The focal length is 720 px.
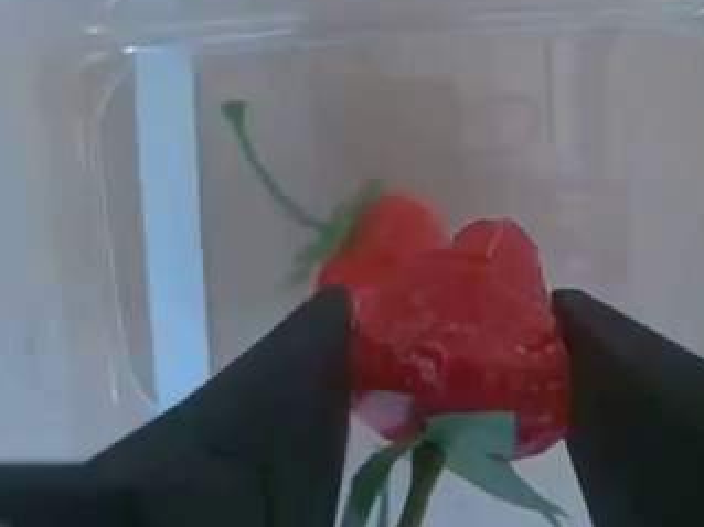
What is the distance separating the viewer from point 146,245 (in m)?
0.154

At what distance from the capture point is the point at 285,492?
82 mm

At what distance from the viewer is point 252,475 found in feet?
0.223

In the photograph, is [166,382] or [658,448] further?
[166,382]

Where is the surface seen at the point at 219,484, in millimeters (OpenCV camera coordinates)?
(-11, 18, 60)

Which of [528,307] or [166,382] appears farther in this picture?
[166,382]

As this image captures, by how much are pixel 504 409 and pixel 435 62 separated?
81 mm

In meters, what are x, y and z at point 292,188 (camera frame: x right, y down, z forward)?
(-0.012, -0.016, 0.151)

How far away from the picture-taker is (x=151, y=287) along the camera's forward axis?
6.15 inches

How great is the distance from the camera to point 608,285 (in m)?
0.155

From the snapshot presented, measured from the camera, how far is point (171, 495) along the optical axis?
0.176 feet

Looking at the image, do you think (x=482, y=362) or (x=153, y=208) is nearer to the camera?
(x=482, y=362)

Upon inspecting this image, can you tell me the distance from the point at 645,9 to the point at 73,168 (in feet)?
0.408

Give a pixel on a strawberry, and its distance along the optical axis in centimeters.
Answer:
(444, 338), 9.7 centimeters

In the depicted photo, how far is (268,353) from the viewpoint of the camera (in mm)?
87

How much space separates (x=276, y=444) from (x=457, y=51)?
0.098m

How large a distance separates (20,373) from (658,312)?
0.470 ft

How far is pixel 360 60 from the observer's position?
0.482 feet
